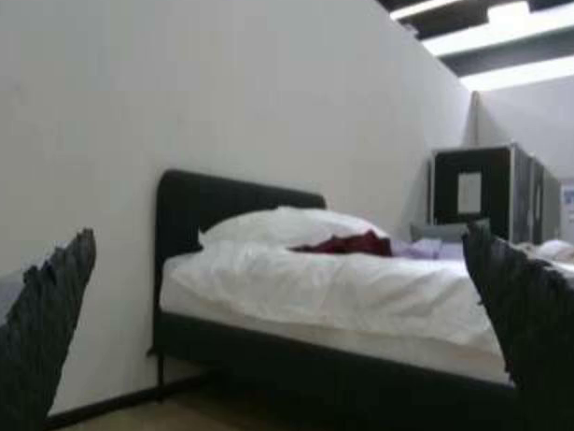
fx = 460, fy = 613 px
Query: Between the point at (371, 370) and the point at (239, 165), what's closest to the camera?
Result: point at (371, 370)
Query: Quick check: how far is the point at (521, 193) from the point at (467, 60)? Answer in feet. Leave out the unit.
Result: 11.3
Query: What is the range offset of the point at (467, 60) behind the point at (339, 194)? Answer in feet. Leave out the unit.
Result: 13.4
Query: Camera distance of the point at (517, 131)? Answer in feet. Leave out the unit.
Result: 18.0
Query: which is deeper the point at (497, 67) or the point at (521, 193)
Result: point at (497, 67)
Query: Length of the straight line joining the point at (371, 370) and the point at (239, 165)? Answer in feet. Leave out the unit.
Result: 4.3
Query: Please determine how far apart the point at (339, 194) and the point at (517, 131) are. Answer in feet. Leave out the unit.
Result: 10.4
